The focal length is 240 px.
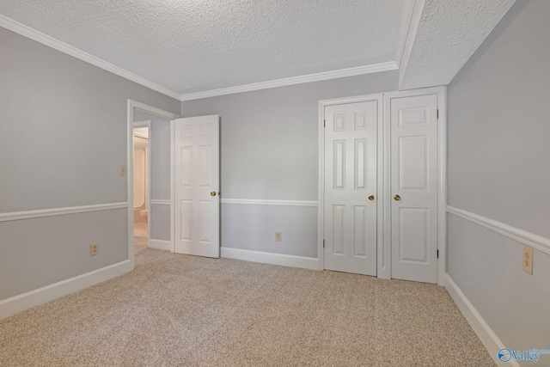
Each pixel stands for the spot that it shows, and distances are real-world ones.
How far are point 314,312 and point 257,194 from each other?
165 cm

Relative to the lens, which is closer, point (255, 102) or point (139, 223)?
point (255, 102)

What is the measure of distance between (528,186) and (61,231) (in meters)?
3.43

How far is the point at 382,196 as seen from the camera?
8.80ft

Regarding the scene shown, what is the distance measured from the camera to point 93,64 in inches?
99.0

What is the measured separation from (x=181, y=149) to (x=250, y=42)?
1.93 metres

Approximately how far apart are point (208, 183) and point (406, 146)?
98.7 inches

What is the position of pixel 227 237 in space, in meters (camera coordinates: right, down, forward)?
(-0.67, 0.76, 3.44)

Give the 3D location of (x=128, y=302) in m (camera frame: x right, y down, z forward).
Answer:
(-1.30, 1.06, 2.16)

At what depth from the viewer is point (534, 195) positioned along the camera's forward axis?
113 centimetres

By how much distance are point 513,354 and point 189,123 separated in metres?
3.77

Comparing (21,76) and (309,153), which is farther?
(309,153)

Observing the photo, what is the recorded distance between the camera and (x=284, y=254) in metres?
3.12

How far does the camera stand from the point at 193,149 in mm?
3500

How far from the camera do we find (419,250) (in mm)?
2592

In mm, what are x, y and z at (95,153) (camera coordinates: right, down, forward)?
(-1878, -315, 2559)

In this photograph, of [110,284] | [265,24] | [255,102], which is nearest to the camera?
[265,24]

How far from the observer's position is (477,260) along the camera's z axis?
175cm

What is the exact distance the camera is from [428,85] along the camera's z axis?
248cm

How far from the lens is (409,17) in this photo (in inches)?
66.6

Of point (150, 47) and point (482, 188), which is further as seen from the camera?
point (150, 47)

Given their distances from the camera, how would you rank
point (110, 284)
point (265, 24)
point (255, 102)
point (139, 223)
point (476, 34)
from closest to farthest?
point (476, 34), point (265, 24), point (110, 284), point (255, 102), point (139, 223)

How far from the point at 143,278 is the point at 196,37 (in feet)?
8.26
